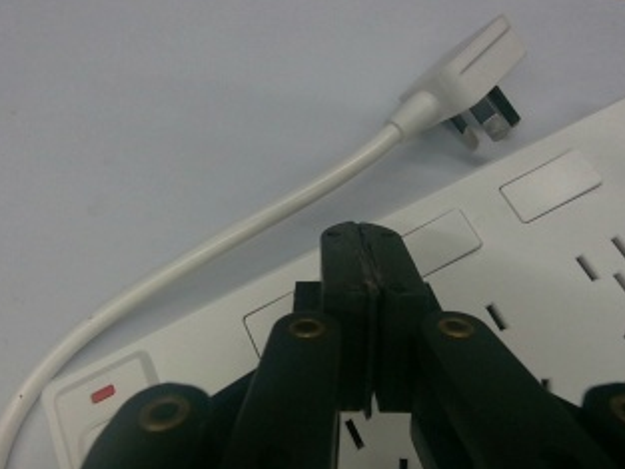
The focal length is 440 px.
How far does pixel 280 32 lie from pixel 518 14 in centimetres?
10.4

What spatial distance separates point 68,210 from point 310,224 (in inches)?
3.80

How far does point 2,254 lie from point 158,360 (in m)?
0.092

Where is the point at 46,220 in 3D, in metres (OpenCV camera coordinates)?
(-0.105, -0.006, 0.172)

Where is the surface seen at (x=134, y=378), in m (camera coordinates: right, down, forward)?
(-0.050, 0.041, 0.124)

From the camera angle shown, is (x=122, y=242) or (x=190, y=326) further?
(x=122, y=242)

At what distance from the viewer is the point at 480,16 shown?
7.36 inches

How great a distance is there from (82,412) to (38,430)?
3.8cm

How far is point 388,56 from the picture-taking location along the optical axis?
184 millimetres

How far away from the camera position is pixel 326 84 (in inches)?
7.16

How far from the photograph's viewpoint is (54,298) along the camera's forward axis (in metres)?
0.161

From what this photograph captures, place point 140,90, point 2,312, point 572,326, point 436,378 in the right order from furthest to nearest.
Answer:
1. point 140,90
2. point 2,312
3. point 572,326
4. point 436,378

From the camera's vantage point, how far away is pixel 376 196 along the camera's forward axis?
0.164 meters

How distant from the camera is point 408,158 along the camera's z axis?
0.168 m

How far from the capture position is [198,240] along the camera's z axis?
0.538 feet

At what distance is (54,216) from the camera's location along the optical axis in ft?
0.565

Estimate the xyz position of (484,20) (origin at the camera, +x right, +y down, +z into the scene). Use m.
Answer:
(0.075, -0.093, 0.186)

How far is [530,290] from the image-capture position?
0.404 feet

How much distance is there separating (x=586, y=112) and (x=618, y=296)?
0.273 ft

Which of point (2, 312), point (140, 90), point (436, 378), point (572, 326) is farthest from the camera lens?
point (140, 90)

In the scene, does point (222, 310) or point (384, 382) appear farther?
point (222, 310)

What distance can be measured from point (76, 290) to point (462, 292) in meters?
0.136

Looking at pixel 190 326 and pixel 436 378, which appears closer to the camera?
pixel 436 378
